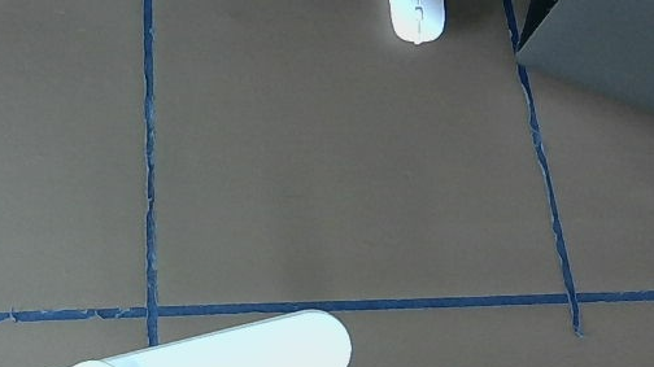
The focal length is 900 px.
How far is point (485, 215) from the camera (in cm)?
88.7
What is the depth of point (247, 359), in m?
0.476
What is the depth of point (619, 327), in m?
0.847
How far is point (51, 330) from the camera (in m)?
0.821
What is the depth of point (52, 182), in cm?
88.4
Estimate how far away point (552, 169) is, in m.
0.919
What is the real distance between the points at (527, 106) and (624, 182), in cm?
12.4
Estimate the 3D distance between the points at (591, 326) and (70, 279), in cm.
49.4
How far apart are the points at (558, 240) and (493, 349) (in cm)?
13.5
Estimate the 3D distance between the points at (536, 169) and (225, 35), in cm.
35.4
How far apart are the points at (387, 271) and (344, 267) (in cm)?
4.1
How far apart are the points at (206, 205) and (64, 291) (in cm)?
16.2
